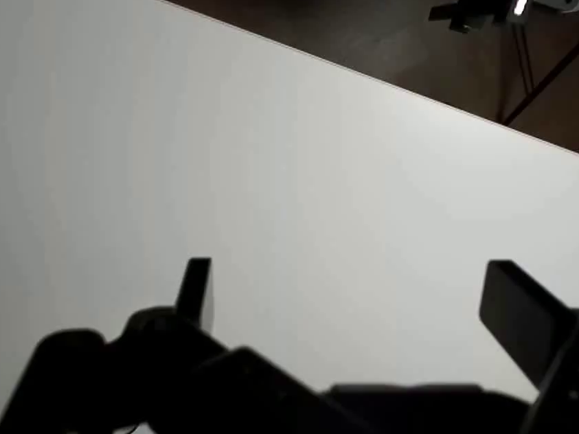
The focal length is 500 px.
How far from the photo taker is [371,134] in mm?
595

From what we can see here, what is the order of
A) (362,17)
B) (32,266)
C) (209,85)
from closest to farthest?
(209,85), (32,266), (362,17)

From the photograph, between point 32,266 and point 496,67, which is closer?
point 32,266

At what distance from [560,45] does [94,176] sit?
4.374 feet

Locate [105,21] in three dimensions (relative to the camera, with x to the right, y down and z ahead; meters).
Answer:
(-0.199, -0.212, 0.533)

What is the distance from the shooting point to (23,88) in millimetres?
556

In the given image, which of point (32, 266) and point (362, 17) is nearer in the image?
point (32, 266)

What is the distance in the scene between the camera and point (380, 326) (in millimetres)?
694

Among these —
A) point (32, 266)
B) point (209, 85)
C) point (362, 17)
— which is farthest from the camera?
point (362, 17)

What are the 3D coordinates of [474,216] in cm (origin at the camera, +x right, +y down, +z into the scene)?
(22.8, 0.0, 63.9)

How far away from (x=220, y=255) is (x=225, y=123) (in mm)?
170

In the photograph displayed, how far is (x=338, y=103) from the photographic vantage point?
0.579 meters

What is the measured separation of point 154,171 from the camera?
59.9 cm

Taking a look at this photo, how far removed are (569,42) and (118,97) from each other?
1.323 m

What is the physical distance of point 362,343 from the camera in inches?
27.69

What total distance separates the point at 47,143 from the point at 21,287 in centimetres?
20.6

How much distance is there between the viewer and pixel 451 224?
25.27 inches

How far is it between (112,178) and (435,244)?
410 millimetres

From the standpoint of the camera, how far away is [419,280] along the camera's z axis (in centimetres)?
67.0

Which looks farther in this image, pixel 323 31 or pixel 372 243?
pixel 323 31

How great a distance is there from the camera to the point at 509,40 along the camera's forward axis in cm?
139.3

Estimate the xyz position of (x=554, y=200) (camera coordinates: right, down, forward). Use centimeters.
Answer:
(32.0, -2.0, 63.4)

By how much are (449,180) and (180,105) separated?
331 mm
